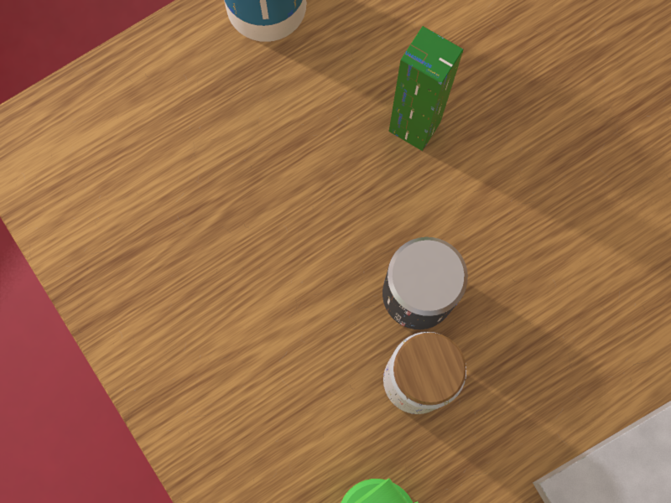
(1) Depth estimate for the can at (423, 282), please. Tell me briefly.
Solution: Maybe 88.2 cm.
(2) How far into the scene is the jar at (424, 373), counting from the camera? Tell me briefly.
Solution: Somewhere near 83.1 cm.
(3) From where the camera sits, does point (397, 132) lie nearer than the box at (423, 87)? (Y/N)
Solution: N
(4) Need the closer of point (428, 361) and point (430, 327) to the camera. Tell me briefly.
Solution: Point (428, 361) is in front.
